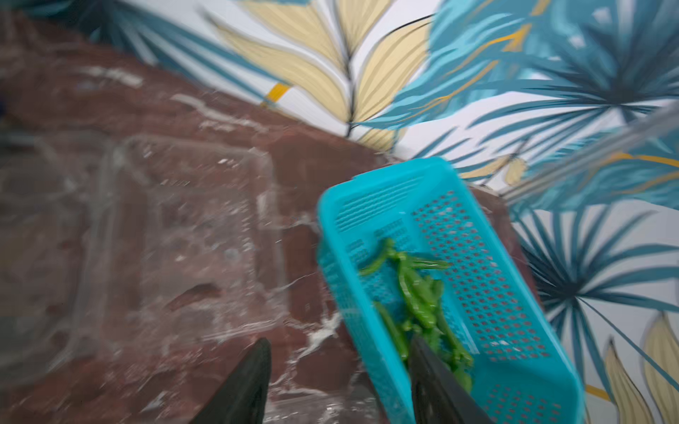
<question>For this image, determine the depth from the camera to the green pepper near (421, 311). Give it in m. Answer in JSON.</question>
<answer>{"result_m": 0.323}</answer>
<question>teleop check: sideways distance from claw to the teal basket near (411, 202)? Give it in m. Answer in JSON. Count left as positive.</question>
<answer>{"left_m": -0.128}</answer>
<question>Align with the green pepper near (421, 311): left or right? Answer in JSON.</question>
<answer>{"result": "right"}</answer>
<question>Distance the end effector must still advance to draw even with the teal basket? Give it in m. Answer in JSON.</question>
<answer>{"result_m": 0.316}</answer>
